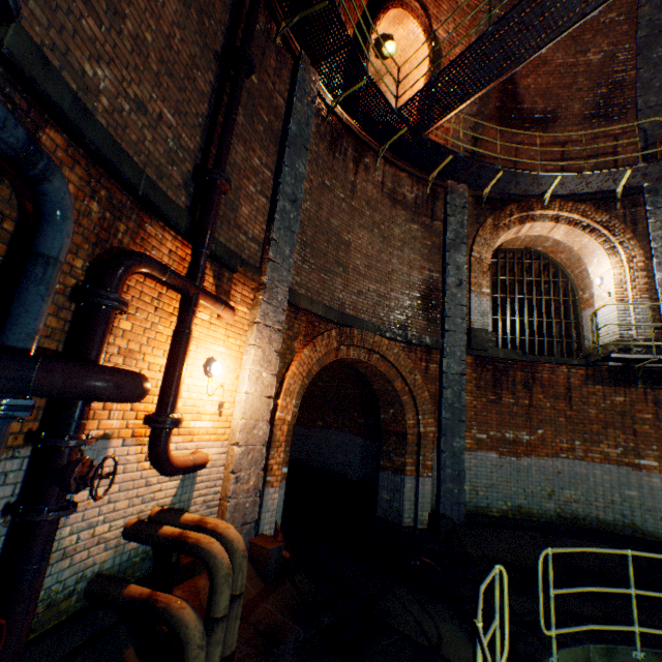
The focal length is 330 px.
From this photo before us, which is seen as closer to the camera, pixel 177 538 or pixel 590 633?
pixel 177 538

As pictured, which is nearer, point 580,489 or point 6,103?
point 6,103

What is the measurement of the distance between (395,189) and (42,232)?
28.3 feet

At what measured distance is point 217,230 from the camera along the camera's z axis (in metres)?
4.85

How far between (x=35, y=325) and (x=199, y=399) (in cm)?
256

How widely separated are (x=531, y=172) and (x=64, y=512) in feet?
38.3

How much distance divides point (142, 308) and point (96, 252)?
0.76 meters

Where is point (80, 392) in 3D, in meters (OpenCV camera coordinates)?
(-1.41, 0.35, 1.86)

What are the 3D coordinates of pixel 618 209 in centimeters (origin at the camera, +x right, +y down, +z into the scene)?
(830, -351, 957)

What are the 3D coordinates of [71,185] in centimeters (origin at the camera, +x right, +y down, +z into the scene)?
(-215, -121, 275)

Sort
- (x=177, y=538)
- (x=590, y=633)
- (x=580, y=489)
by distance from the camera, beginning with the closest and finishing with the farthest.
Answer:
(x=177, y=538) < (x=590, y=633) < (x=580, y=489)

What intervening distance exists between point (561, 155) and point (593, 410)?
7.75m

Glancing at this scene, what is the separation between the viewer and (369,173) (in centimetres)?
877

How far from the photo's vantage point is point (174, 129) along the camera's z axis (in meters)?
3.97

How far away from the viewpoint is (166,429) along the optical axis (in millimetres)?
3498

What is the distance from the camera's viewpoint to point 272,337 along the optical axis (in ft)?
18.6

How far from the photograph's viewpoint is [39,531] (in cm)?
239

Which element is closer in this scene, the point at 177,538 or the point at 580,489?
the point at 177,538

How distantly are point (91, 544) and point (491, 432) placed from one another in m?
8.51

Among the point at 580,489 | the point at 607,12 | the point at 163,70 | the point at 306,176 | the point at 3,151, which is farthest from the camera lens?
the point at 607,12

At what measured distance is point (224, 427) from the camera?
497cm

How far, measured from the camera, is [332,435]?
1145cm

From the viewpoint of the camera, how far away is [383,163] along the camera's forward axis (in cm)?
916
